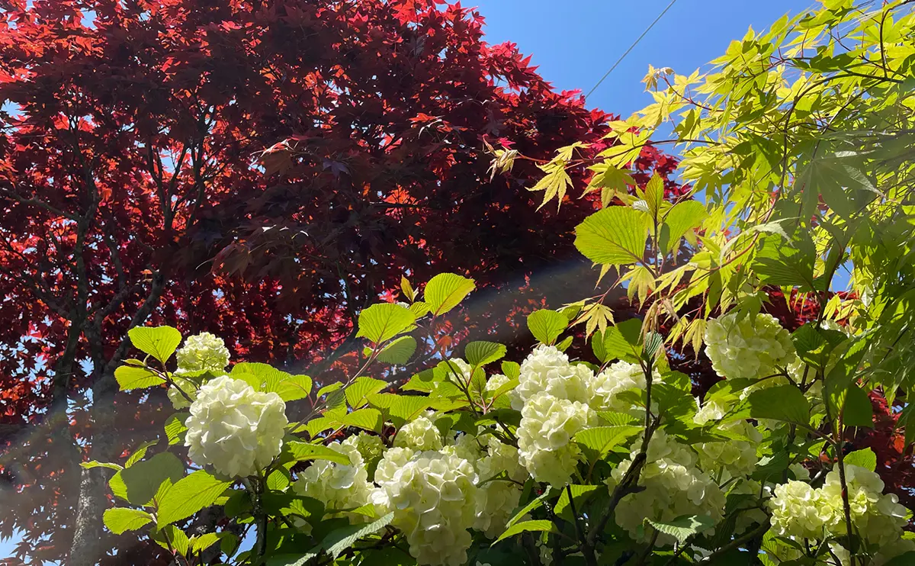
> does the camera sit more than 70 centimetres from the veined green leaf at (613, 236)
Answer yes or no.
No.
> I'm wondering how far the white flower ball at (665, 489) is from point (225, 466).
Roughly 36.8 centimetres.
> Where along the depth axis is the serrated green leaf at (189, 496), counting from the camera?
Roughly 59.6 centimetres.
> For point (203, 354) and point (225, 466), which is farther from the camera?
Point (203, 354).
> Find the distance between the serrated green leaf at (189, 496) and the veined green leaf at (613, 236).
Roughly 41.7 centimetres.
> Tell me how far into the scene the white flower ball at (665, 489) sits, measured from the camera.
Roughly 59.4 centimetres.
